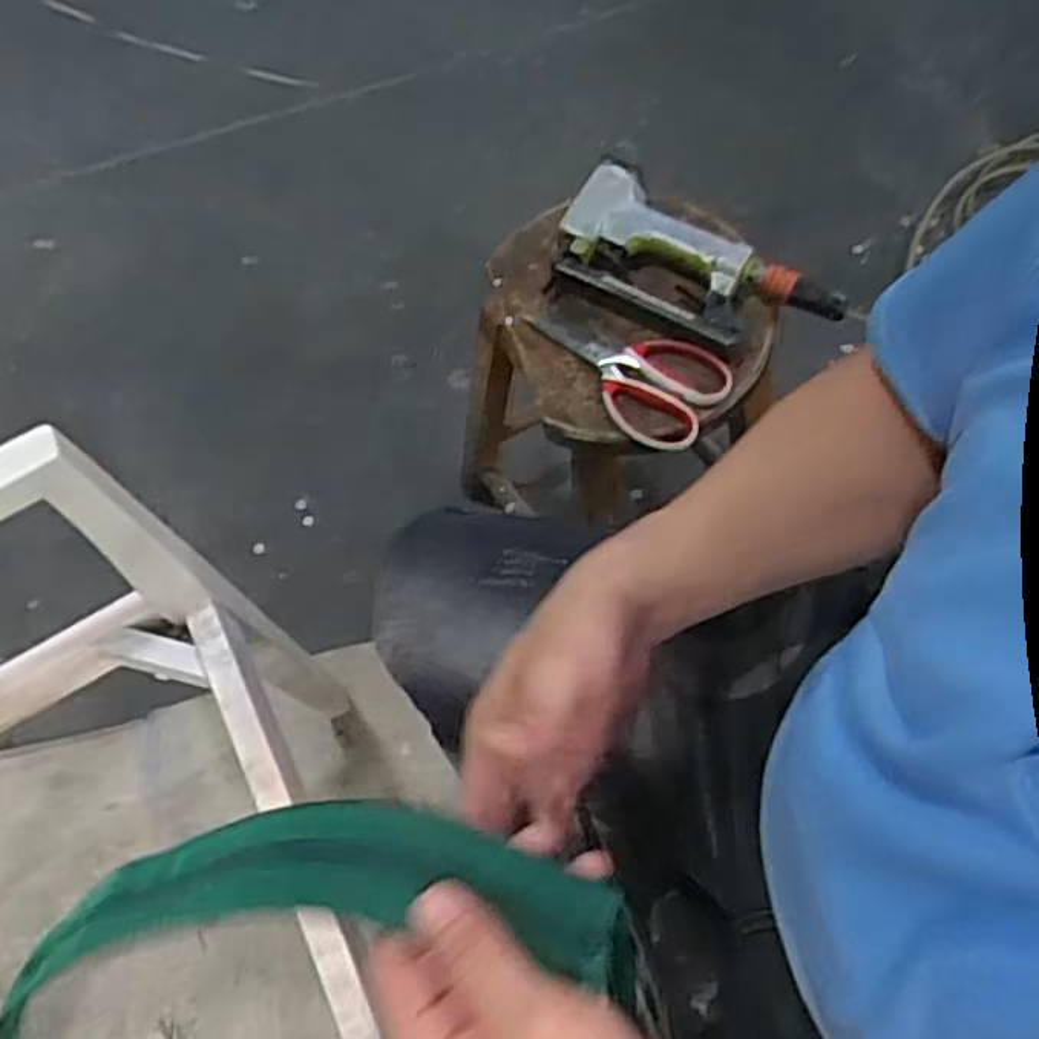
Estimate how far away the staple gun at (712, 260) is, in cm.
79.6
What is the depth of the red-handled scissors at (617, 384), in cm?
79.5
